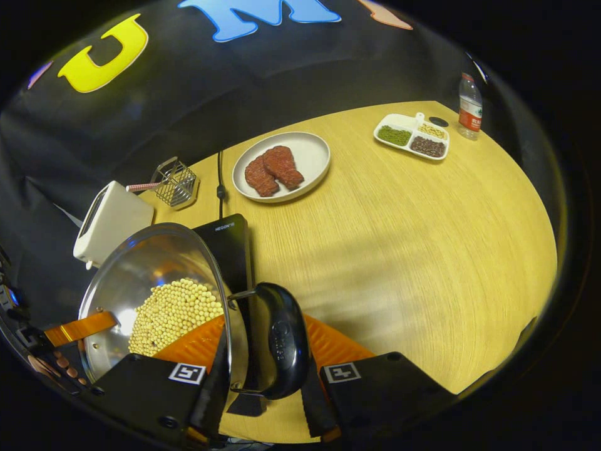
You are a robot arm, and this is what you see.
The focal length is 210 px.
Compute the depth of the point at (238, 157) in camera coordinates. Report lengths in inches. 18.5 in.
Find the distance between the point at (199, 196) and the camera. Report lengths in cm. 42.1 cm.
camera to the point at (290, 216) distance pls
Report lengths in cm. 33.1 cm.
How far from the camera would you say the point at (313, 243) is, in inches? 11.6 in.
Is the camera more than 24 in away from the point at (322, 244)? No.
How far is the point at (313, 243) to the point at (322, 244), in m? 0.014 m.
